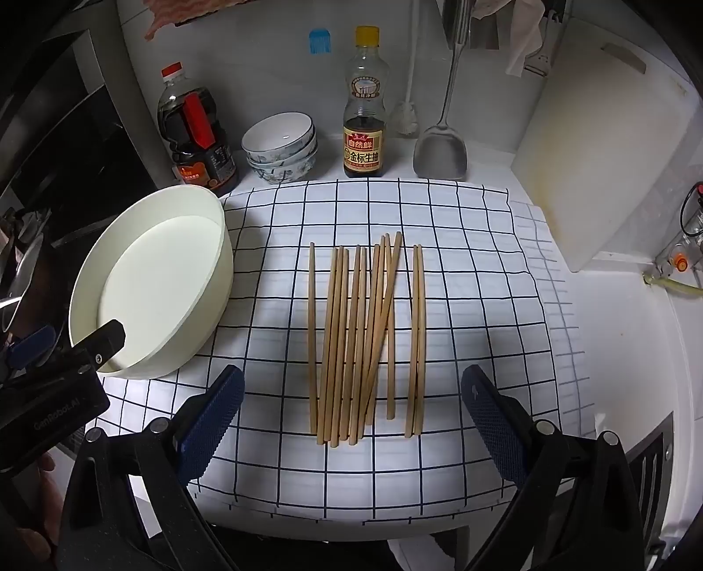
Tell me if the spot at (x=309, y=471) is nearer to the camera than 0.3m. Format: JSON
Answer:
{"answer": true}
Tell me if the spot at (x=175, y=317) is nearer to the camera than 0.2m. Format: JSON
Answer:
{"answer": false}
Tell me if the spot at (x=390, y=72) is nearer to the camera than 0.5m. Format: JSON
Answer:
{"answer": true}
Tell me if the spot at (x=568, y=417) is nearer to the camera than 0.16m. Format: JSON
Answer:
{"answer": false}
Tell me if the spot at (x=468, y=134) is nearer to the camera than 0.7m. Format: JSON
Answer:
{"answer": true}
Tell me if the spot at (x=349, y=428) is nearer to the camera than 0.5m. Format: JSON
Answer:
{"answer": true}
